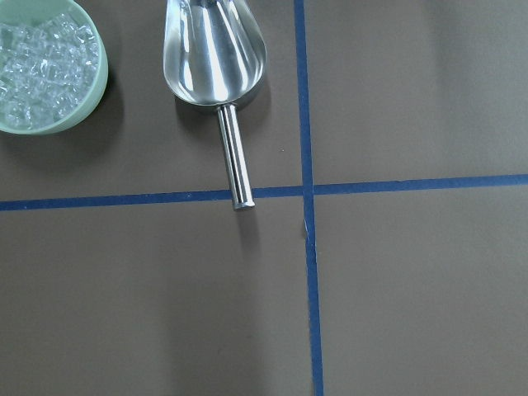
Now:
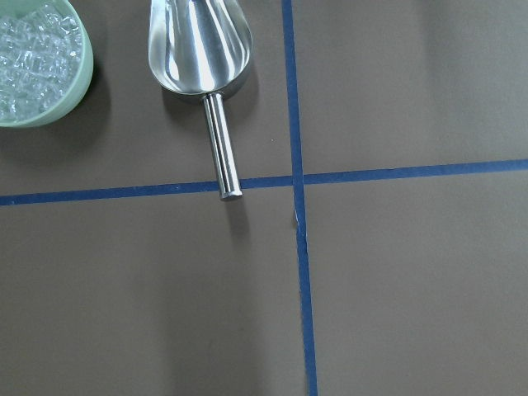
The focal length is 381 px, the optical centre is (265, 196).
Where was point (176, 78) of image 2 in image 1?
[191, 88]
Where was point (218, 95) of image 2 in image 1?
[231, 106]
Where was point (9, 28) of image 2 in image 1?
[26, 36]
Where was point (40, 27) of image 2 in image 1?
[56, 35]
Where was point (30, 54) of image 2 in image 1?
[46, 62]
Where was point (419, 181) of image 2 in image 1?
[428, 193]
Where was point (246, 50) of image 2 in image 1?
[259, 62]
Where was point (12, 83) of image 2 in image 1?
[28, 91]
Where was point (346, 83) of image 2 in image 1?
[357, 95]
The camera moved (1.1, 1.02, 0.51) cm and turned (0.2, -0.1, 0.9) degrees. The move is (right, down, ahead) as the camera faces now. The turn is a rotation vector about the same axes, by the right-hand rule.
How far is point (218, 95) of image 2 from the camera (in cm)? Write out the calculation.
In image 1: (231, 106)
Lens distortion: small
With the camera's turn undone = (231, 106) rotated by (-0.2, 0.1, -0.9) degrees = (230, 108)
Parallax in y = 108 - 95 = 13 px
Pixels from centre = 108 - 196 = -88 px
Depth = (focal length * move down - pixels from centre * move ahead) / parallax = (381 * 1.02 - (-88) * 0.51) / 13 = (388.62 - (-44.88)) / 13 = 433.5 / 13 = 33.3 cm
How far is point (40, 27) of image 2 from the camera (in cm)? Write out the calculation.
In image 1: (56, 35)
Lens distortion: small
With the camera's turn undone = (56, 35) rotated by (-0.2, 0.1, -0.9) degrees = (55, 40)
Parallax in x = 55 - 40 = 15 px
Pixels from centre = 55 - 265 = -210 px
Depth = (focal length * move right - pixels from centre * move ahead) / parallax = (381 * 1.1 - (-210) * 0.51) / 15 = (419.1 - (-107.1)) / 15 = 526.2 / 15 = 35.1 cm
